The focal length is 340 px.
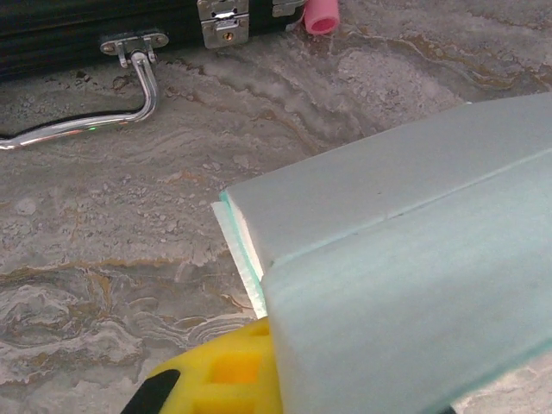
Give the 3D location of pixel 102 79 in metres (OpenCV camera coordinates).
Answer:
(-0.110, -0.079, 0.207)

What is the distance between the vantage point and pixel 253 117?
0.213m

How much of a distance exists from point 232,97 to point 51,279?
0.149m

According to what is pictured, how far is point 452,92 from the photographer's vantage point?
230mm

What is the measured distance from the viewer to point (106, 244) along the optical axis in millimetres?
193

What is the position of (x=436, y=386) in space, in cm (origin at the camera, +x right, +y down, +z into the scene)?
(2.6, 2.9, 5.5)

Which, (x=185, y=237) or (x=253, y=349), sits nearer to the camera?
(x=253, y=349)

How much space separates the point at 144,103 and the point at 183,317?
4.92 inches

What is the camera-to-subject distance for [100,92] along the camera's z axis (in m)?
0.206

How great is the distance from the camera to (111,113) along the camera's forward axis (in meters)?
0.195

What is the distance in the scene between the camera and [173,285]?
19.4cm

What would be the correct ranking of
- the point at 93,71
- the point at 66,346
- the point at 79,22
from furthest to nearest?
the point at 93,71
the point at 66,346
the point at 79,22

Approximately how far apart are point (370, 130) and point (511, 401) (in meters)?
0.187

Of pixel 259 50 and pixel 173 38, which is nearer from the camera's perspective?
pixel 173 38

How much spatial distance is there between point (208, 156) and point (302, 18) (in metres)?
0.104

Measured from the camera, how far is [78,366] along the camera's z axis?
7.18 inches

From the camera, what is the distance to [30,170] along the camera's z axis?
0.641 feet

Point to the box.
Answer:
(388, 276)
